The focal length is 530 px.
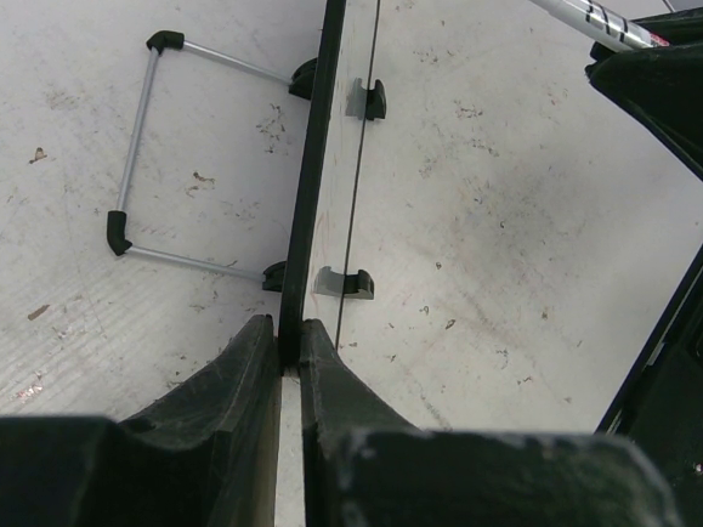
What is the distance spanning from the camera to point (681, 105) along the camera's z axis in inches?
7.72

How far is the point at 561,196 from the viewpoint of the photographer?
0.485m

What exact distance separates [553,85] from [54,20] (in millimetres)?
424

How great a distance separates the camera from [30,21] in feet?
0.995

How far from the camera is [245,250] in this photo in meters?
0.336

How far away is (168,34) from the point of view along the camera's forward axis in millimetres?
338

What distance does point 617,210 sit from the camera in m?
0.515

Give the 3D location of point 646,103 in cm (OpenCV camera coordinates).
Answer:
(10.7, -5.8, 20.0)

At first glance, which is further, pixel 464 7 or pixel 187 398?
pixel 464 7

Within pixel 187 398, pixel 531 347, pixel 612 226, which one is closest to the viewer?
pixel 187 398

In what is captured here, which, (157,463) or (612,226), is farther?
(612,226)

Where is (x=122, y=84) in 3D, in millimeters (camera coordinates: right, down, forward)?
(-146, -113, 321)

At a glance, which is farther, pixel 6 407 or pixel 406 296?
pixel 406 296

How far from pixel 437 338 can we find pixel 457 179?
0.131 m

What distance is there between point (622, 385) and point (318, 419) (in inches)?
18.37

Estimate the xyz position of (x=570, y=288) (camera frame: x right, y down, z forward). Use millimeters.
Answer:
(185, 21, 464)

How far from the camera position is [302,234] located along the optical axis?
133 mm

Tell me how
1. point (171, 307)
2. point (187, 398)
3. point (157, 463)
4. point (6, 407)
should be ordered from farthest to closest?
point (171, 307)
point (6, 407)
point (187, 398)
point (157, 463)

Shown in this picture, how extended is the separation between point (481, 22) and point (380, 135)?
17.2cm

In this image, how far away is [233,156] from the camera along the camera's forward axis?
346 millimetres

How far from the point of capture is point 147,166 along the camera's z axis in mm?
318

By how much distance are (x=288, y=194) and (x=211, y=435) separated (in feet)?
0.993

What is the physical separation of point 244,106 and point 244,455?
1.057 feet
